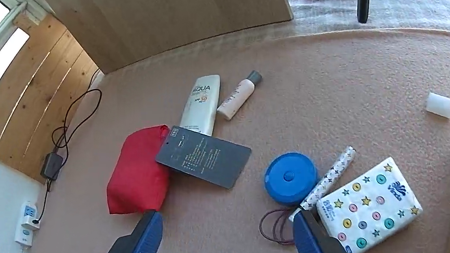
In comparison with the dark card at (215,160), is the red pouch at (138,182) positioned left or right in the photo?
left
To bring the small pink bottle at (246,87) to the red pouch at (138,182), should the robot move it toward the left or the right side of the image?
left
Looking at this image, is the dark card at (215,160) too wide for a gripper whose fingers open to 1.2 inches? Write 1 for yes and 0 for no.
1
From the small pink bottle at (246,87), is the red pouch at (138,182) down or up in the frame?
down
